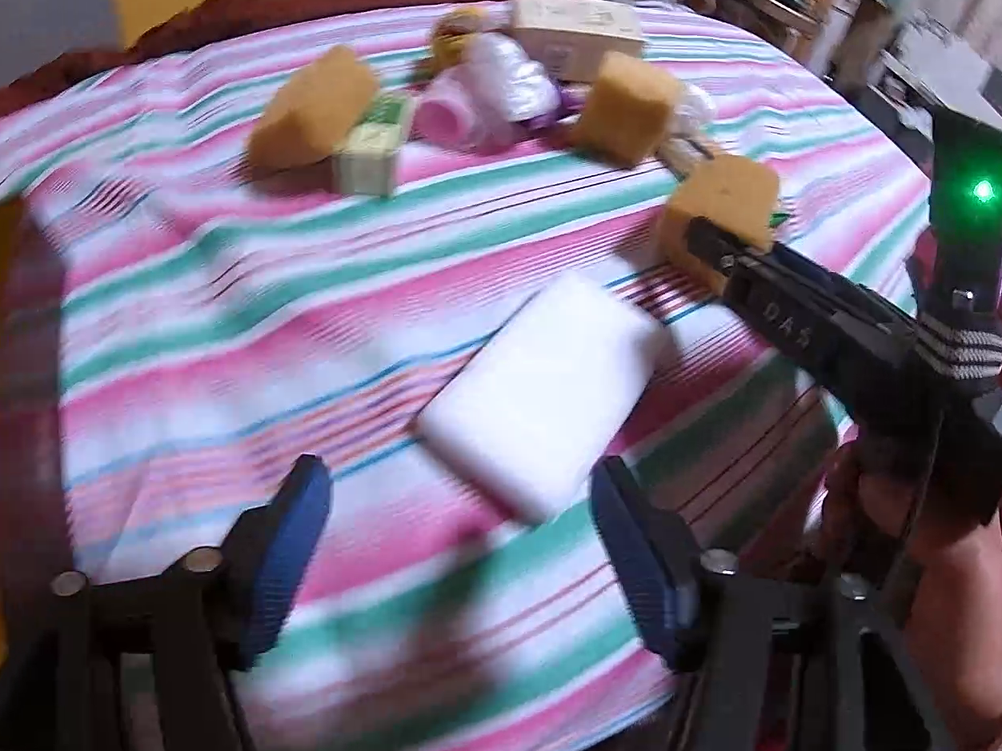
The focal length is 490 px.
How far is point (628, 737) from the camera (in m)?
0.124
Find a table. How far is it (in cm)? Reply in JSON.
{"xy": [150, 284], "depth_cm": 20.8}
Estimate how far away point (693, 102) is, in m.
0.285
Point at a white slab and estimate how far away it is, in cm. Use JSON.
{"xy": [551, 388], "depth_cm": 18.2}
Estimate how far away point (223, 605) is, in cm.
6.6
